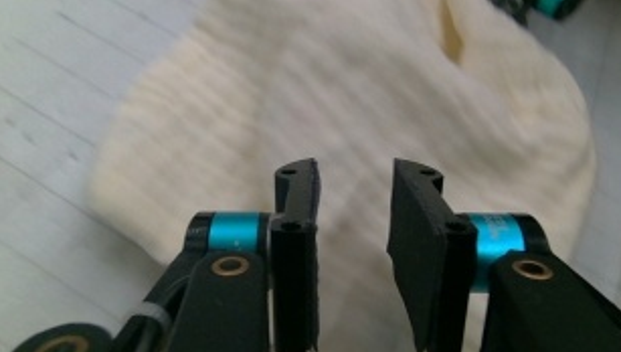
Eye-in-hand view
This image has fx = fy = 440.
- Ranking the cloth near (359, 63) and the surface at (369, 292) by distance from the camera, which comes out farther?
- Farther: the cloth near (359, 63)
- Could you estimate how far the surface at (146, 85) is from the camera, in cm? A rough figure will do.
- Maybe 16 cm.
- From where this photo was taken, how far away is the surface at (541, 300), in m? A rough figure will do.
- It's about 0.06 m away.
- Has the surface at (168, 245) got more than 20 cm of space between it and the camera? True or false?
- false
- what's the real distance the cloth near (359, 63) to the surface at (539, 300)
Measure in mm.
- Approximately 125 mm.
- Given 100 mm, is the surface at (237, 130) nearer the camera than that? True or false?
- false
